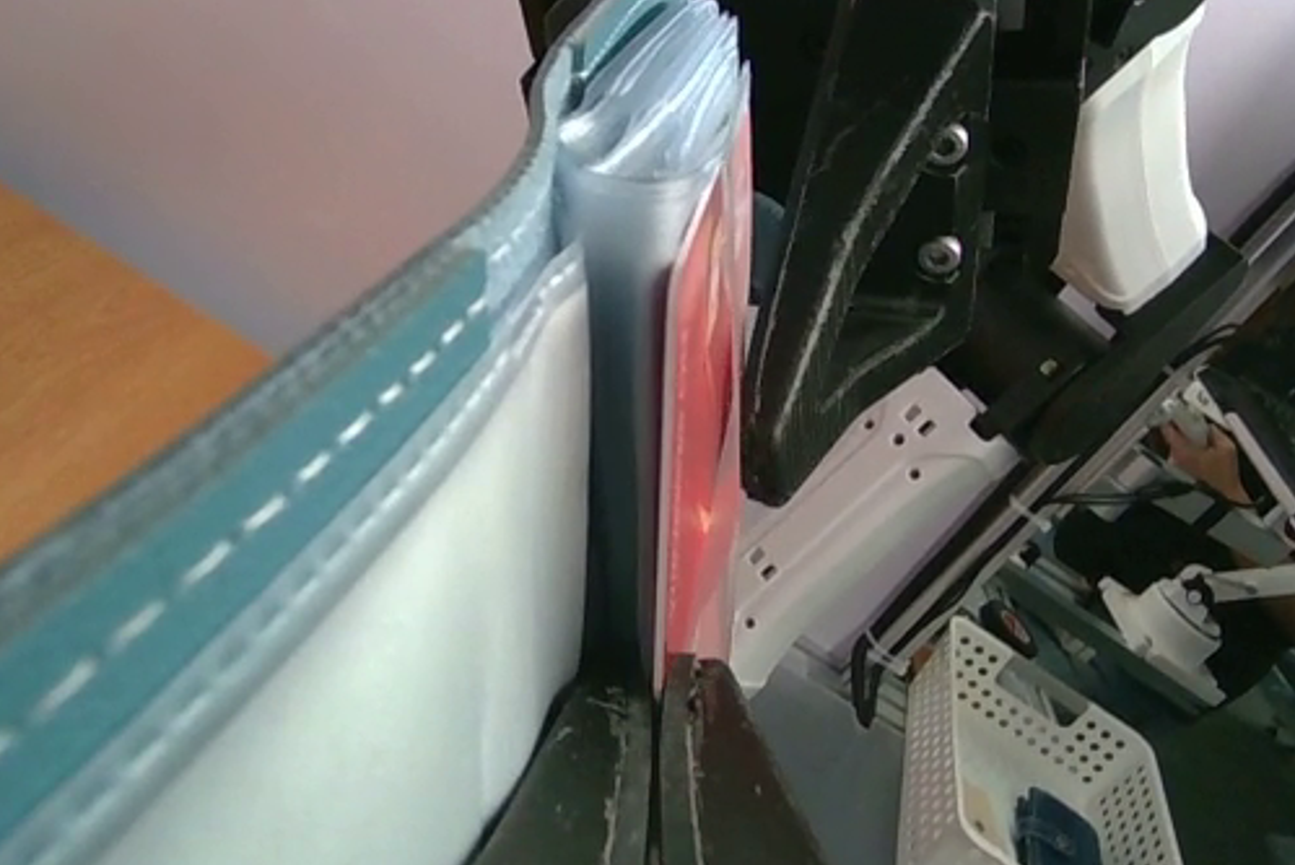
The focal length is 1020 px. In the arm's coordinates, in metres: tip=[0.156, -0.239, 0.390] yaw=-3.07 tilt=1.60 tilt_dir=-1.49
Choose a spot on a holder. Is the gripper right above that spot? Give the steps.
Holder: pixel (271, 520)
Where the gripper would land: (655, 713)
Offset right in the picture ≈ -0.039 m
Offset up in the picture ≈ -0.029 m (as if seen from straight overhead; perspective puts the point's pixel above the landing spot)
Picture right, in the arm's axes = (cos(yaw), sin(yaw)) = (cos(-3.07), sin(-3.07)) = (-0.997, -0.072)
Picture up, in the arm's axes = (-sin(yaw), cos(yaw)) = (0.072, -0.997)
Move = offset right * picture right + offset up * picture up = -0.039 * (-0.997, -0.072) + (-0.029) * (0.072, -0.997) = (0.037, 0.032) m
Target = tip + move = (0.156, -0.239) + (0.037, 0.032) = (0.193, -0.207) m
Length of the move = sqrt(0.037^2 + 0.032^2) = 0.049 m
Lined up (within 0.02 m)? 0.049 >= 0.02, so no
